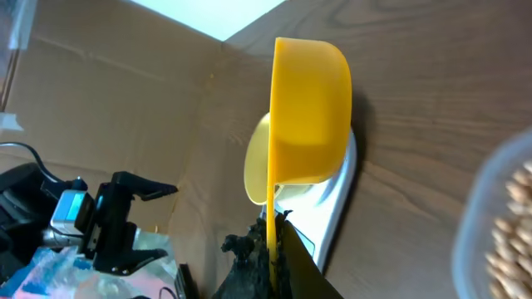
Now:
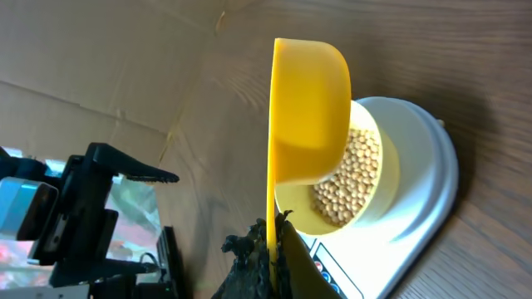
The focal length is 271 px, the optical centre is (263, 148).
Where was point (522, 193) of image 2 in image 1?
[389, 144]
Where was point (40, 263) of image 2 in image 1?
[85, 257]
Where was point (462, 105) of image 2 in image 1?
[356, 101]
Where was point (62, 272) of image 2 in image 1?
[101, 258]
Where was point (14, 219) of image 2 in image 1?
[72, 212]
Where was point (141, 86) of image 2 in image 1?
[150, 147]
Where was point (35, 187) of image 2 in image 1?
[83, 194]
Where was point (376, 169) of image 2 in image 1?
hidden
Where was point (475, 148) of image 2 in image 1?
[365, 125]
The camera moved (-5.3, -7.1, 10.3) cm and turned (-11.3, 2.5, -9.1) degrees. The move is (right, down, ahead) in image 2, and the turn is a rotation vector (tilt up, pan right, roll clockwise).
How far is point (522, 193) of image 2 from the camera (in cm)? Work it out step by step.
Match in image 1: (389, 144)
Lens distortion: small
Corrected for the turn = (389, 144) rotated by (11.3, -2.5, 9.1) degrees = (380, 110)
Parallax in x = 380 - 522 = -142 px
Pixels from centre = 380 - 263 = 117 px
Depth = (focal length * move right - pixels from centre * move ahead) / parallax = (271 * (-5.3) - 117 * 10.3) / (-142) = (-1436.3 - 1205.1) / (-142) = -2641.4 / (-142) = 18.6 cm
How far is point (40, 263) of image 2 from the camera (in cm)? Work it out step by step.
Match in image 1: (85, 257)
Lens distortion: small
Corrected for the turn = (85, 257) rotated by (11.3, -2.5, 9.1) degrees = (66, 172)
Parallax in y = 172 - 263 = -91 px
Pixels from centre = 172 - 148 = 24 px
Depth = (focal length * move down - pixels from centre * move ahead) / parallax = (271 * (-7.1) - 24 * 10.3) / (-91) = (-1924.1 - 247.2) / (-91) = -2171.3 / (-91) = 23.9 cm
